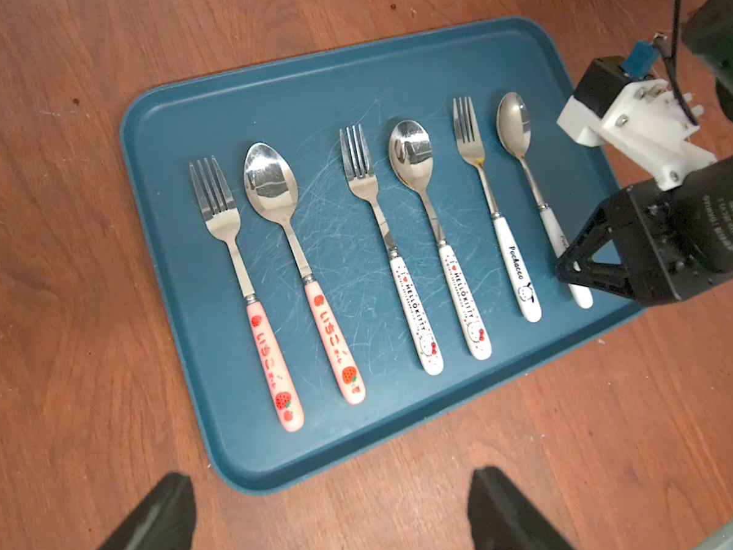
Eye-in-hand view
How does the arm need to move the fingertips, in the gripper frame, to reach the blue tray @ (x=285, y=104)?

4.0 cm to the left, then 3.5 cm up, then 27.3 cm forward

How far to go forward till I'm level with the spoon @ (x=268, y=178)?

~21.5 cm

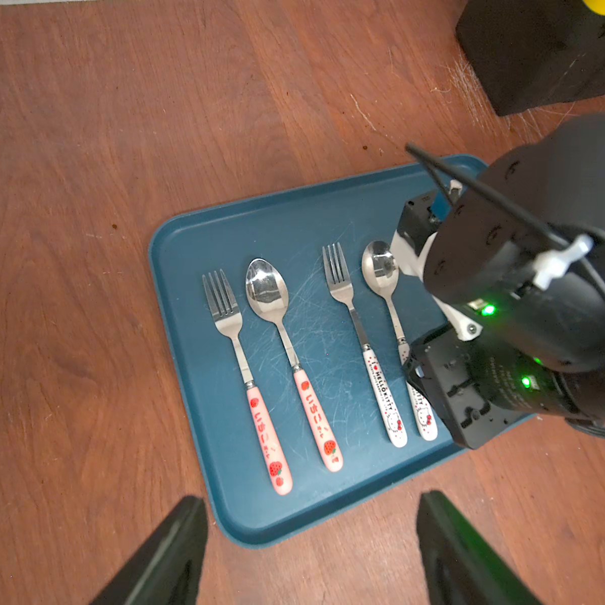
How does the arm need to move the fingertips, in the gripper frame, to reach the blue tray @ (x=280, y=228)?

3.5 cm to the left, then 0.3 cm up, then 27.0 cm forward

How far to go forward till I'm level with the spoon @ (x=267, y=293)?

~20.9 cm

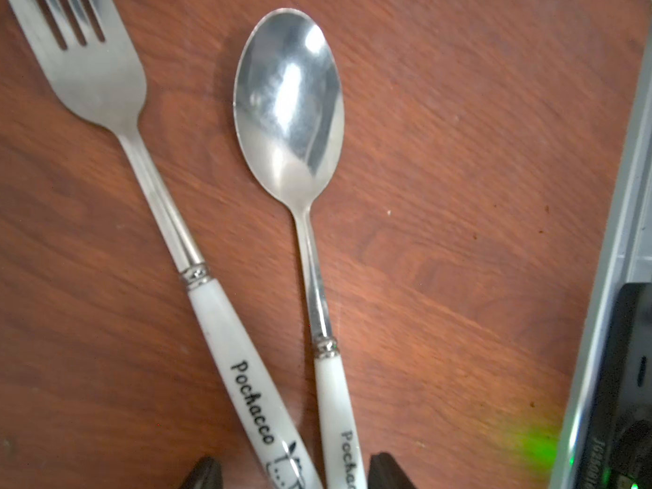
How does the arm need to move the fingertips, in the gripper frame, to reach the spoon @ (x=287, y=93)?

0.4 cm to the left, then 9.3 cm up, then 5.4 cm forward

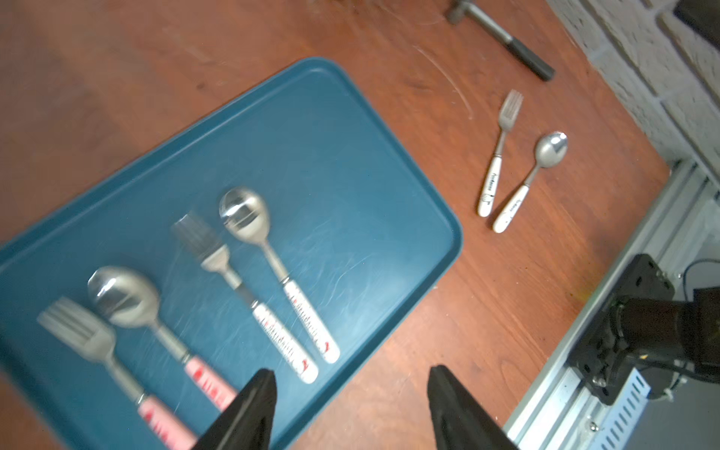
How does the arm need to move the fingertips, in the gripper frame, to reach the spoon @ (x=551, y=149)?

26.9 cm to the right, then 2.5 cm up, then 29.2 cm forward

